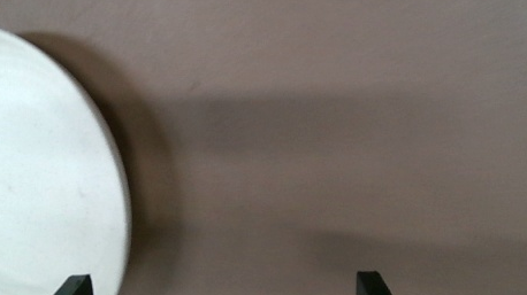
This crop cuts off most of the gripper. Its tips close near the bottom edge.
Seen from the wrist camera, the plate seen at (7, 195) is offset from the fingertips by 14.3 cm to the left.
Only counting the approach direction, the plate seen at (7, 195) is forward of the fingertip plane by 11.5 cm.
